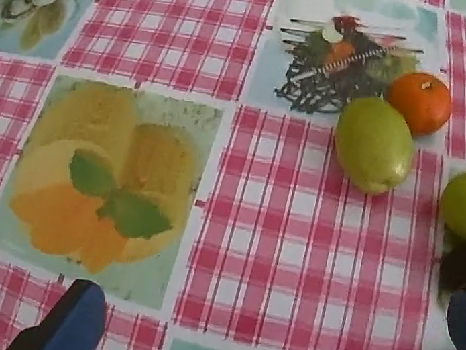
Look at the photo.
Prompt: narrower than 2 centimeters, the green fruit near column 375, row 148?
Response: No.

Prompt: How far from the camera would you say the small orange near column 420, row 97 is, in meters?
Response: ~0.209 meters.

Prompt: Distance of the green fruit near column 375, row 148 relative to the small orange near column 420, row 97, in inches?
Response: ~1.8 inches.

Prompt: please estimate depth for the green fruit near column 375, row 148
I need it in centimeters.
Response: ~19.0 centimeters.

